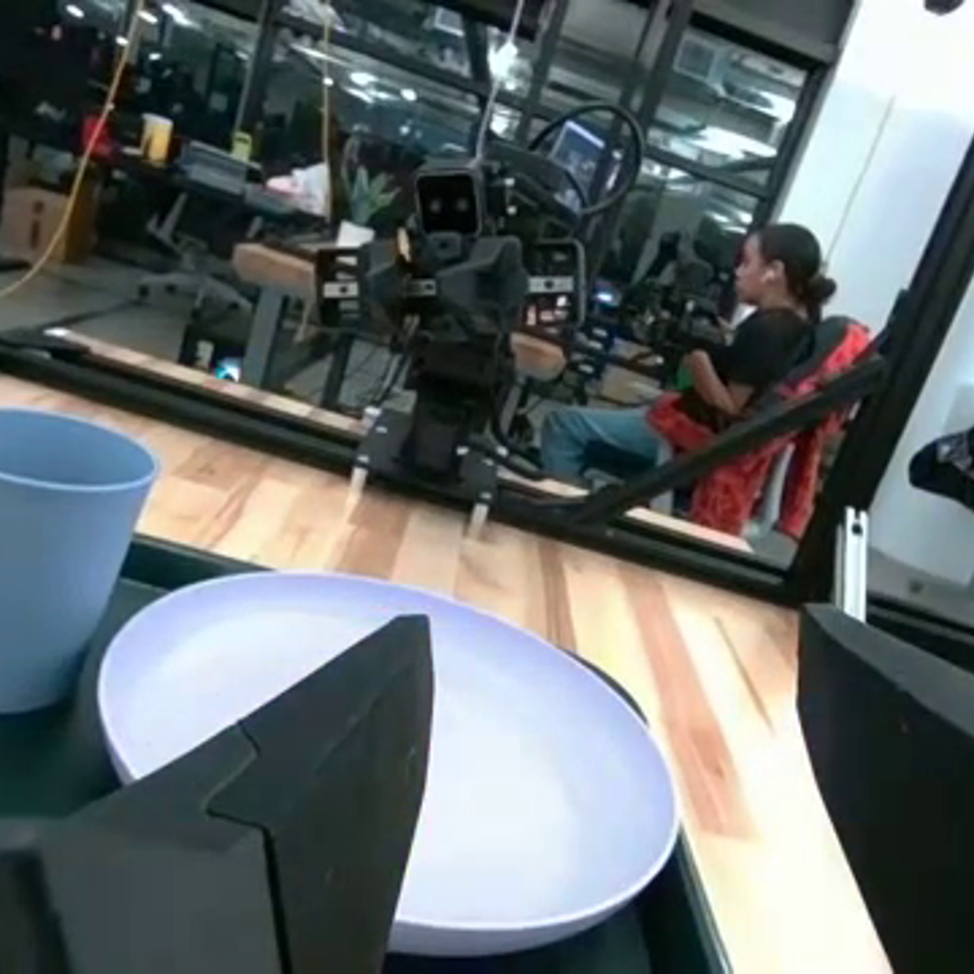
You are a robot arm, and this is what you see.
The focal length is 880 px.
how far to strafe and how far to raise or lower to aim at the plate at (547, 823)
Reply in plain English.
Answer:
That's 0.2 centimeters left and 21.6 centimeters down.
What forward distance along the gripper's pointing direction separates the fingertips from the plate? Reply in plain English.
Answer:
Looks like 22.2 centimeters.
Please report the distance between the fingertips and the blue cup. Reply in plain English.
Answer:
29.3 centimeters away.
